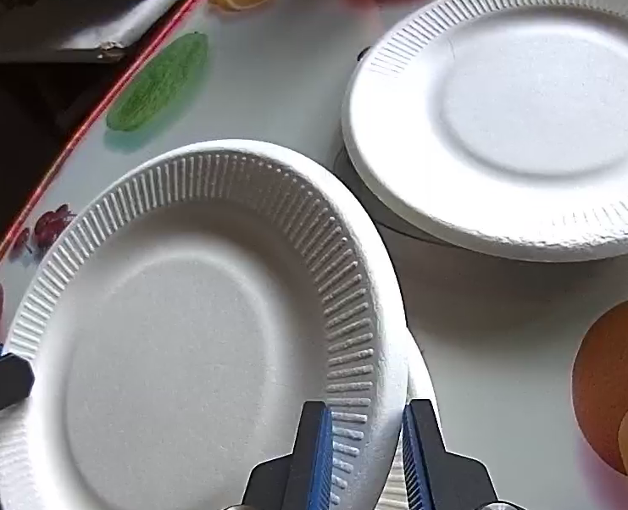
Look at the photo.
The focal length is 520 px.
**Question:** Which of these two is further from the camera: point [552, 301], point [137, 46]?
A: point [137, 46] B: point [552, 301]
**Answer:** A

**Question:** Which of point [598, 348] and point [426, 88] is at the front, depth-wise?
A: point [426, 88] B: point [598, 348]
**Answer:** B

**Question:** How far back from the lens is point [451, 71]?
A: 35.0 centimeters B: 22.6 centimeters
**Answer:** B

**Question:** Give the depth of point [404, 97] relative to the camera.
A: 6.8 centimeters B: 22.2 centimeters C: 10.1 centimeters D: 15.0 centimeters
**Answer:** B

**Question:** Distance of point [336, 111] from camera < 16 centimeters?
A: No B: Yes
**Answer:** A

